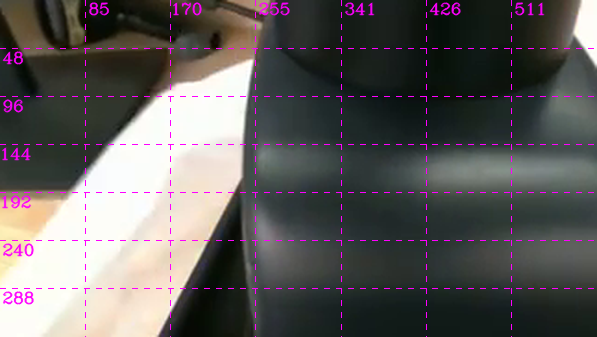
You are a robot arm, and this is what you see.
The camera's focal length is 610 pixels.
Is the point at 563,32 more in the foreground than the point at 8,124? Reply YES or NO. YES
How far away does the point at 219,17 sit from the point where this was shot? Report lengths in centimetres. 55.6
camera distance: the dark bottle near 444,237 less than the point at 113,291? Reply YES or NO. YES
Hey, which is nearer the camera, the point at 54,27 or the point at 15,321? point at 15,321
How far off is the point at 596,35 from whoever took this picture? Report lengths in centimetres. 18.6
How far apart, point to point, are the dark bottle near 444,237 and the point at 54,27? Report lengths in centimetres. 56.4
